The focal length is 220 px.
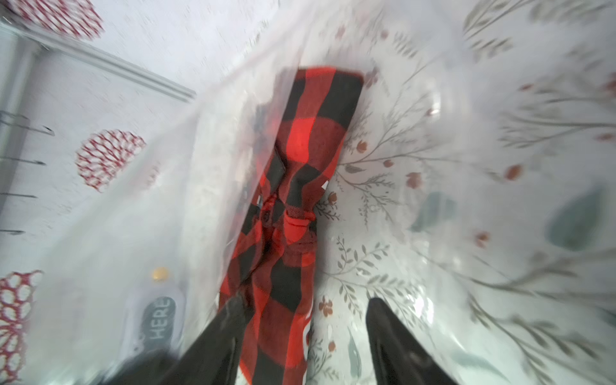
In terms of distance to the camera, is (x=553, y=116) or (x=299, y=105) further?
(x=299, y=105)

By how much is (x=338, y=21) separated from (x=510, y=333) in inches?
11.50

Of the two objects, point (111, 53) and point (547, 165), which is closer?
point (547, 165)

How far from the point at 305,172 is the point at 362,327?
0.411 ft

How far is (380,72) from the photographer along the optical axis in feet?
0.637

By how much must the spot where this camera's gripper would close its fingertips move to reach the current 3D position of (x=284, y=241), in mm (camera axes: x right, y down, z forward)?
(-19, -8, 90)

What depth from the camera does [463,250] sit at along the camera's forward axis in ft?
0.427

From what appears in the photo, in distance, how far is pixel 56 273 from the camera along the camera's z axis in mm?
499

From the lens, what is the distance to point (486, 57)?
0.136 metres

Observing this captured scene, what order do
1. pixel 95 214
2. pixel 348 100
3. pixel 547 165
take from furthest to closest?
1. pixel 95 214
2. pixel 348 100
3. pixel 547 165

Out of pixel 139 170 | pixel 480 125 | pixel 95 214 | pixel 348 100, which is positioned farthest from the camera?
pixel 139 170

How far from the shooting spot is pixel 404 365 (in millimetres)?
63

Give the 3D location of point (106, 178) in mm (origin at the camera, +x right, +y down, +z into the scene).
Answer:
(-532, -25, 574)

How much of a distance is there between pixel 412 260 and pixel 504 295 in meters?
0.049

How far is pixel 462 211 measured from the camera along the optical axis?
0.133m

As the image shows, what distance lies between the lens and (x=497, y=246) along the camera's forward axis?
4.69 inches

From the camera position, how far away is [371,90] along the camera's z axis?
199mm

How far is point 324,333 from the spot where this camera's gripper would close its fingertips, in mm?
126

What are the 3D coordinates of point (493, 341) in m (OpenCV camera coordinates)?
(0.100, 0.076, 0.114)

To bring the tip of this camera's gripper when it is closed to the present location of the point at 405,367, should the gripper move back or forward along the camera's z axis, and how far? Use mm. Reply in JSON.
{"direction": "back", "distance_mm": 32}

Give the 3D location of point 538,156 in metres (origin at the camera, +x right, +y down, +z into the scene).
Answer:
(0.122, -0.016, 0.112)

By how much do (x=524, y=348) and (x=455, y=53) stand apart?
16.8 cm

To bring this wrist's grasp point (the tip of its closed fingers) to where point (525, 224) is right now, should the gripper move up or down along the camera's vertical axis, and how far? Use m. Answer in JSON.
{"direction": "up", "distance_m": 0.033}

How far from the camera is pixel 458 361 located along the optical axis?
124mm

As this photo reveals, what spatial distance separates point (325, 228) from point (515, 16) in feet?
0.626

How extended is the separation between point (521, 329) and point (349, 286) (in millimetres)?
105

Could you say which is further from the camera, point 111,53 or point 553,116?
point 111,53
